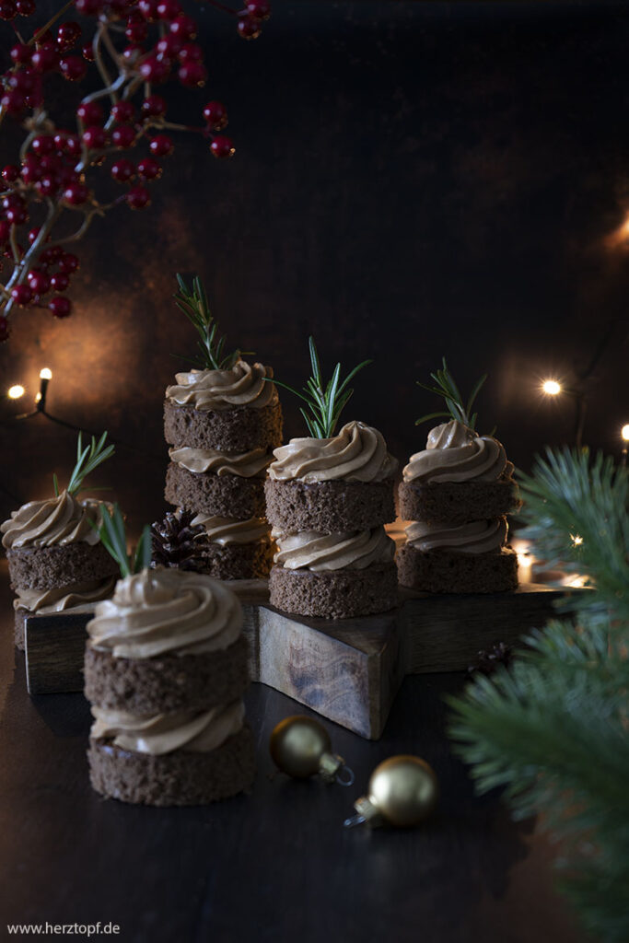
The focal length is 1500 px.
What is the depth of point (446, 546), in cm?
70.7
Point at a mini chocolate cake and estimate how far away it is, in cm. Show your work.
Position in the image: (168, 692)
Opposite edges: (162, 567), (171, 803)
Size in pixels = √((171 - 162)² + (803 - 567)²) = 236 px
Physical size ≈ 8.8 cm
Distance from the camera = focal length × physical size / size in pixels = 1500 × 8.8 / 236 = 55.9 cm
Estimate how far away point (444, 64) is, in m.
0.98
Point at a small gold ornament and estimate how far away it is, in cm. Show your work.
Position in the image: (397, 794)
Opposite edges: (346, 826), (434, 772)
Size in pixels = √((434 - 346)² + (826 - 772)²) = 103 px
Physical size ≈ 3.8 cm
Distance from the camera = focal length × physical size / size in pixels = 1500 × 3.8 / 103 = 55.3 cm
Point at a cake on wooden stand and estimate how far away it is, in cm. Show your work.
Position in the image: (223, 448)
Opposite edges: (197, 279), (234, 576)
Size in pixels = √((234 - 197)² + (576 - 279)²) = 299 px
Physical size ≈ 14.7 cm
Distance from the camera = focal length × physical size / size in pixels = 1500 × 14.7 / 299 = 73.7 cm
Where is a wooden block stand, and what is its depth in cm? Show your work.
Position in the image: (331, 648)
Opposite edges: (27, 667), (551, 614)
Size in pixels = √((551 - 27)² + (667 - 614)²) = 527 px
Physical size ≈ 24.2 cm
Distance from the camera = focal length × physical size / size in pixels = 1500 × 24.2 / 527 = 68.9 cm
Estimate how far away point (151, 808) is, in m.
0.57
